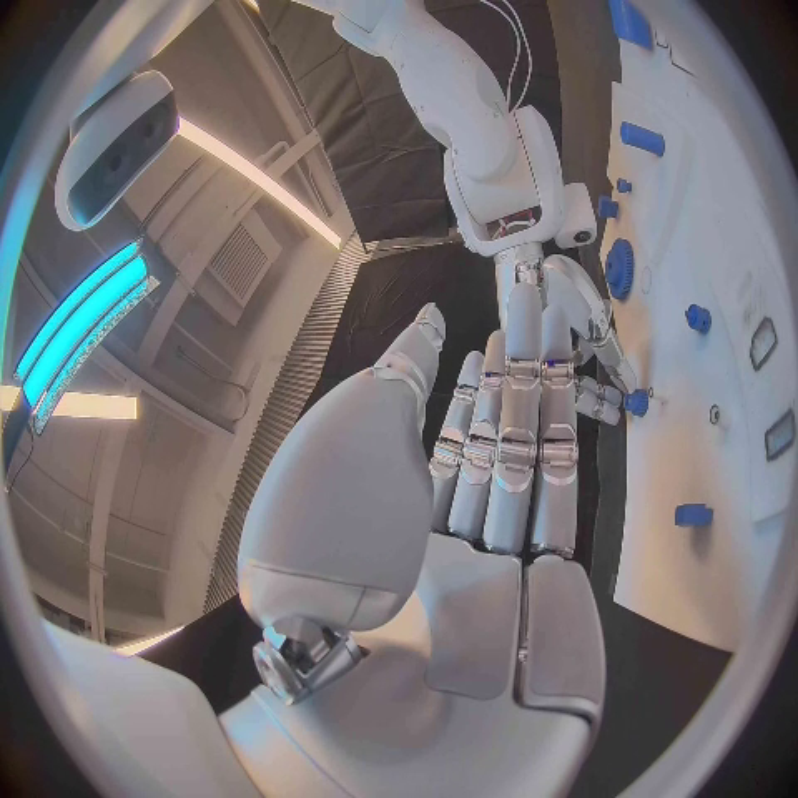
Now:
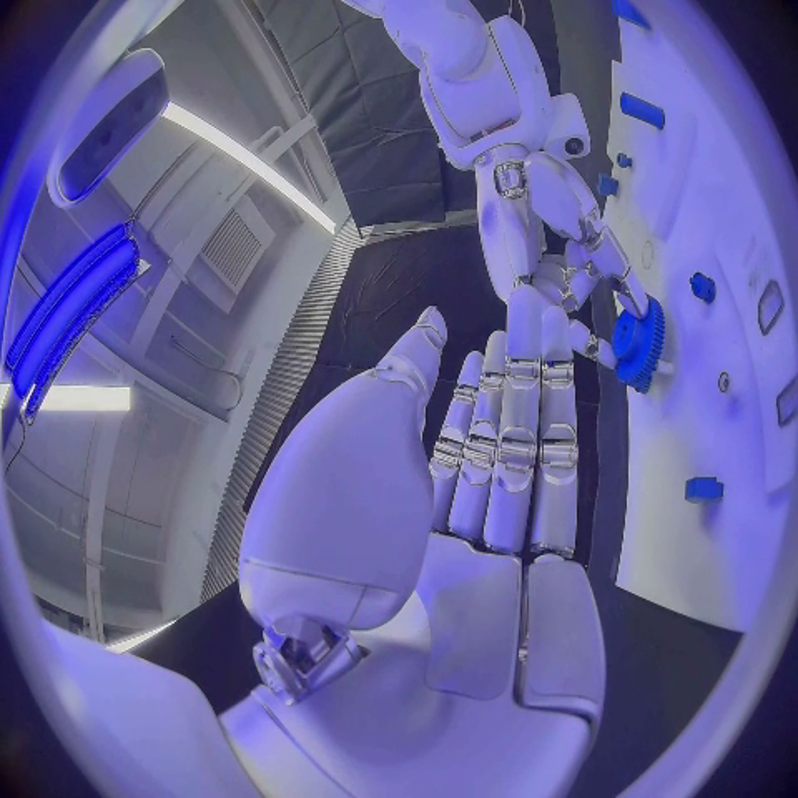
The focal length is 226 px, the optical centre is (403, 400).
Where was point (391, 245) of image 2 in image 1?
[395, 260]
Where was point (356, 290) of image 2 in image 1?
[361, 305]
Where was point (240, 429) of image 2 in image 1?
[246, 441]
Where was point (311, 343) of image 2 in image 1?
[317, 356]
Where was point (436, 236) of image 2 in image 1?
[440, 252]
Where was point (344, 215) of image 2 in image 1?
[349, 230]
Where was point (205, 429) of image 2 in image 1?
[211, 440]
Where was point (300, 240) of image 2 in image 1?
[305, 254]
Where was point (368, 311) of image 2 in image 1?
[373, 326]
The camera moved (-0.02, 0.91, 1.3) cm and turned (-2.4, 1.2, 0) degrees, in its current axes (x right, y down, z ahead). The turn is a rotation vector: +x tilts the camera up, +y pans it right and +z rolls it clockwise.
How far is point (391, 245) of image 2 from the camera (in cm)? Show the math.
In image 1: (395, 260)
Lens distortion: too large to triangulate
Estimated depth ~ 125.5 cm
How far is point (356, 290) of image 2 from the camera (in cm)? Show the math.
In image 1: (361, 305)
Lens distortion: too large to triangulate
Estimated depth ~ 123.8 cm
